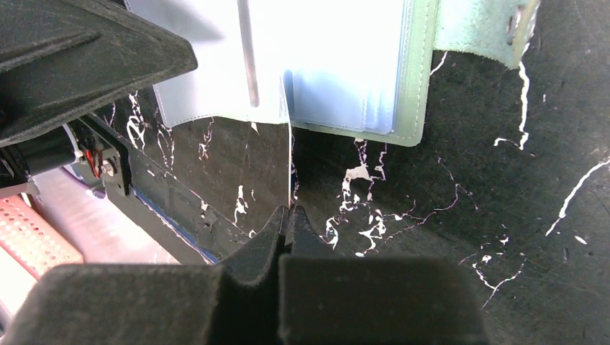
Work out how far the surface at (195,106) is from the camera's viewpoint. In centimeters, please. Approx. 20.0 centimeters
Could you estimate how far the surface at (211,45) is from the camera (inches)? Approx. 6.7 inches
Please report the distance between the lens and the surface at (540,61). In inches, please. Approx. 4.2 inches
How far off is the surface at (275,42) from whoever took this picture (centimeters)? Approx. 15.5 centimeters
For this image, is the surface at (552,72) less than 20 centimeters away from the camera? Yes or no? Yes
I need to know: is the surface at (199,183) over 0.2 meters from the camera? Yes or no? Yes
